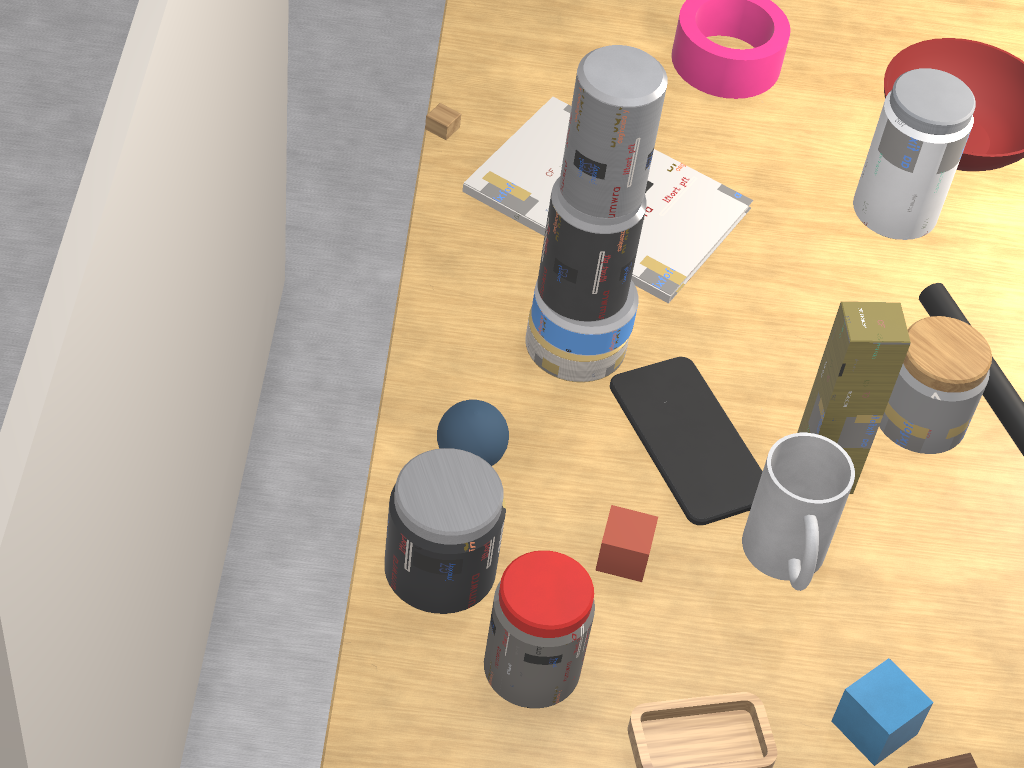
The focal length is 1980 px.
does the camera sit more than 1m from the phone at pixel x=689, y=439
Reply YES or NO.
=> YES
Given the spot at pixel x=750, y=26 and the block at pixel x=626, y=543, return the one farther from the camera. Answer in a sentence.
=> I think the spot at pixel x=750, y=26.
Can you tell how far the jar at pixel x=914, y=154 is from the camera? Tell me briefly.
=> Around 1.69m.
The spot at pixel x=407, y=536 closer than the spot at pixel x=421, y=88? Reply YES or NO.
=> YES
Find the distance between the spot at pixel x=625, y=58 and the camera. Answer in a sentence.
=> Its depth is about 1.44m.
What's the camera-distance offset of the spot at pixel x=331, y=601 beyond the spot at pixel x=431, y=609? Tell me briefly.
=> Roughly 0.75m farther from the camera.
